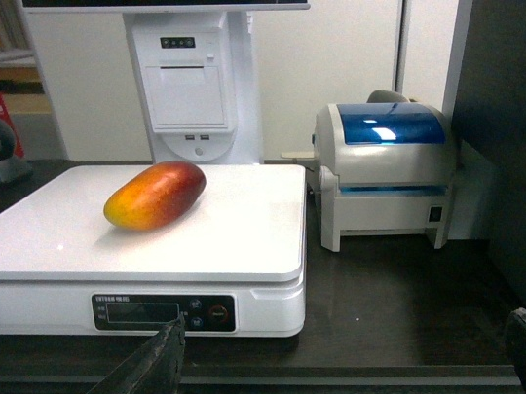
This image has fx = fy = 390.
Prompt: If a visual-servo error is the white-and-blue printer's pixel position minus the mango's, does the x part of that error point right or left?
(A) left (B) right
Response: B

Prompt: Would a gripper starting at the left edge of the image have less or more risk of hitting the white-and-blue printer than one at the right edge?
(A) more (B) less
Response: B

Prompt: To lose sight of the mango as quickly as possible by panning, which way should the camera go, right or left?
(A) left (B) right
Response: B

